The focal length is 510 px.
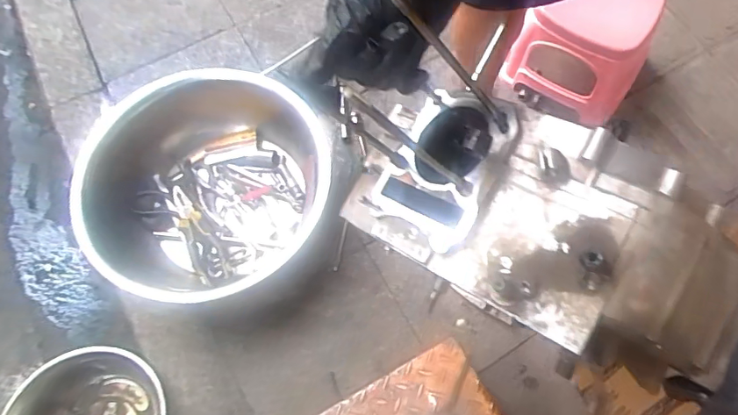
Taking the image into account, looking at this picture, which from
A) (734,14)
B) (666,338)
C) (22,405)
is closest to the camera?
(666,338)

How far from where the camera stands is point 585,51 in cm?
87.0

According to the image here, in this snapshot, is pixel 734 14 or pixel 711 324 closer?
pixel 711 324

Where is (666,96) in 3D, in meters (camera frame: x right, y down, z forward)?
(0.645, -0.241, 1.031)

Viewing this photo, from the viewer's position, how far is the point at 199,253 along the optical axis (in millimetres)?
947

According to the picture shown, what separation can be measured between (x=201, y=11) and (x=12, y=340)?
74.1 cm

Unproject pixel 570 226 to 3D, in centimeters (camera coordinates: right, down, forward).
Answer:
(14.0, 1.3, 34.2)

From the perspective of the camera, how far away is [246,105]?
1.017m

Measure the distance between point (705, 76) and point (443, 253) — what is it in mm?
978

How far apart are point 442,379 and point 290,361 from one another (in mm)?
259

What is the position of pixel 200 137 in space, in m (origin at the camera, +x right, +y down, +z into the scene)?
(-0.314, -0.136, 1.015)

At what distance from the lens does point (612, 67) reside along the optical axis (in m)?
0.893

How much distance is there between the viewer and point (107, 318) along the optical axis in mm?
996

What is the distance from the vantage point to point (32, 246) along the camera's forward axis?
1.067 m

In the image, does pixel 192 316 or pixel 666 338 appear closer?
pixel 666 338

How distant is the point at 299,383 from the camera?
902 millimetres

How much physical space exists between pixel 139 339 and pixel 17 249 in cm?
33.4

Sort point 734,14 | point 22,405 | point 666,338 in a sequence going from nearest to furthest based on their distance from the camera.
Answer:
point 666,338
point 22,405
point 734,14

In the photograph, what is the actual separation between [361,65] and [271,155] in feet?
2.290

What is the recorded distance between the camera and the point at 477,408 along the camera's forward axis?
0.811 meters

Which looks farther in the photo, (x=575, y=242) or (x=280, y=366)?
(x=280, y=366)

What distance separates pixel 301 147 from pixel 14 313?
613 millimetres

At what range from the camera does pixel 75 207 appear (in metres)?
0.873
